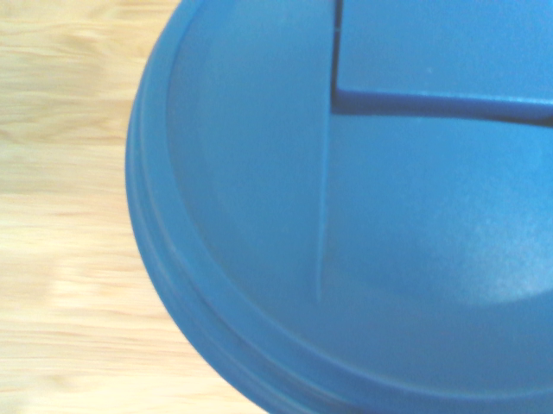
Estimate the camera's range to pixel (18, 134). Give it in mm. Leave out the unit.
488

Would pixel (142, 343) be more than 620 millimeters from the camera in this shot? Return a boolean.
false

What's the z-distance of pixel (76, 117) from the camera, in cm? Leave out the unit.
49.5

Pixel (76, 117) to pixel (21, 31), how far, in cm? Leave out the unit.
12.7

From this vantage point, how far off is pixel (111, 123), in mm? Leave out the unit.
492

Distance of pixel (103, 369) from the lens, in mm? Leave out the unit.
403

